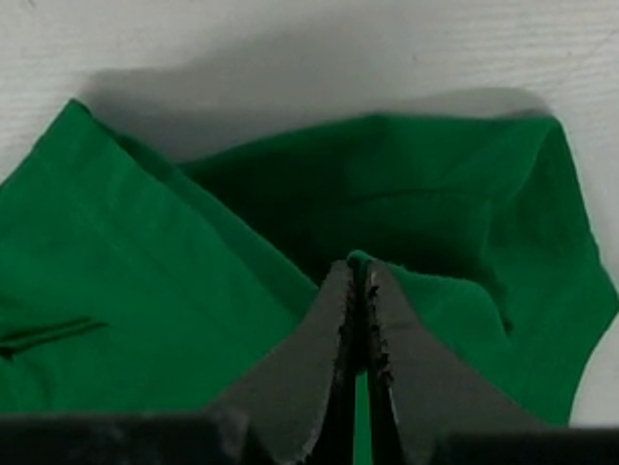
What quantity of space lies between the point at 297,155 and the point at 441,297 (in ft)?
0.218

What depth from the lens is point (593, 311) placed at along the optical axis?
277 millimetres

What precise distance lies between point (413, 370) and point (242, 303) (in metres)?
0.178

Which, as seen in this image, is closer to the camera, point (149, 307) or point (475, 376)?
point (475, 376)

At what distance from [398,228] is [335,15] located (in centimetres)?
7.3

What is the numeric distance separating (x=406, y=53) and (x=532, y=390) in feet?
0.445

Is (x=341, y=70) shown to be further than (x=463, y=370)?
Yes

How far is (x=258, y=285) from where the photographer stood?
0.264 meters

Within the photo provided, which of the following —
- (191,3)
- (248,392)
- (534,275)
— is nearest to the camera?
(248,392)

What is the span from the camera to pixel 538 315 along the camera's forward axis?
27.8 centimetres

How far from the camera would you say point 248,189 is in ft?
0.876

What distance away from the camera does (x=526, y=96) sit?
25.1cm

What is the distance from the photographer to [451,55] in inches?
9.66

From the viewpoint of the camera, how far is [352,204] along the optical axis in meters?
0.266

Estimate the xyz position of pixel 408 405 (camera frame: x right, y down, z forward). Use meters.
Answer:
(0.011, 0.018, 0.085)

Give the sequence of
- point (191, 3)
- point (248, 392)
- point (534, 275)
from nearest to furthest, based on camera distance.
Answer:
point (248, 392) < point (191, 3) < point (534, 275)

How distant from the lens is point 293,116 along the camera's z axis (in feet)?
0.847

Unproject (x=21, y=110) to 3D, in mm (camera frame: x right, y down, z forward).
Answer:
(-93, -40, 263)

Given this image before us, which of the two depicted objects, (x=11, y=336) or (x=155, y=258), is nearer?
(x=155, y=258)

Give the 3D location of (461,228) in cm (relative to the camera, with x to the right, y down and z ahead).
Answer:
(5.1, -0.1, 26.2)

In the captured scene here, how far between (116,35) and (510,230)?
5.61 inches

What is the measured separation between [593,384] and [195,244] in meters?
0.161

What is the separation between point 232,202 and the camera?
0.269m
